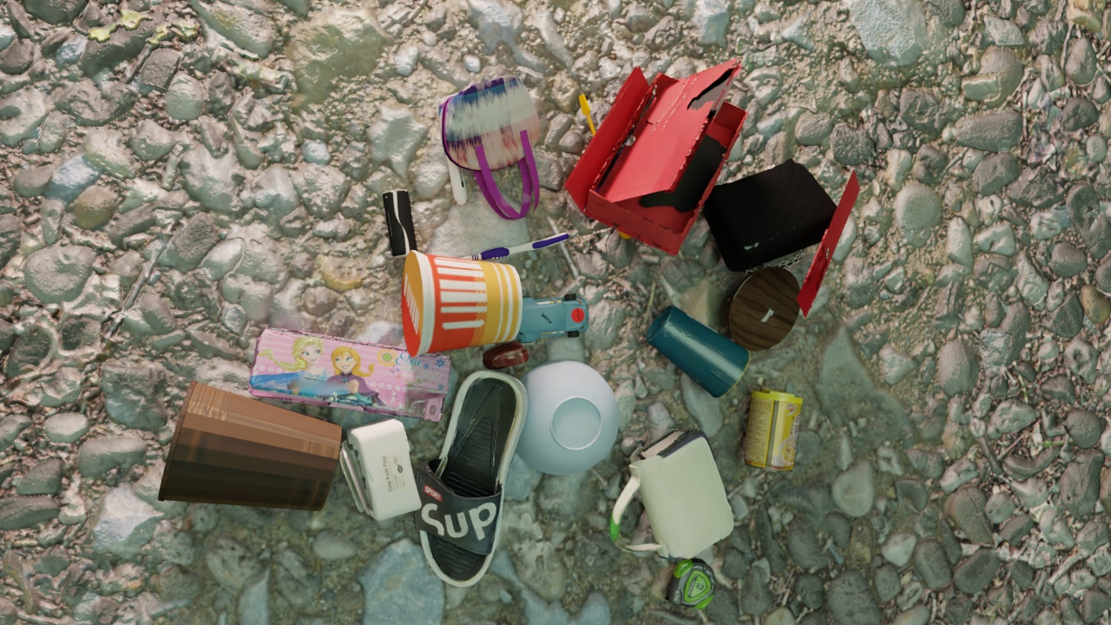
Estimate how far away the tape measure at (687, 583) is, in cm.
106.6
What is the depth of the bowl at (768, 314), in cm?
107.8
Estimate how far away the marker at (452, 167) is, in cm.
99.6
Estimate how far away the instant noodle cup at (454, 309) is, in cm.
95.3
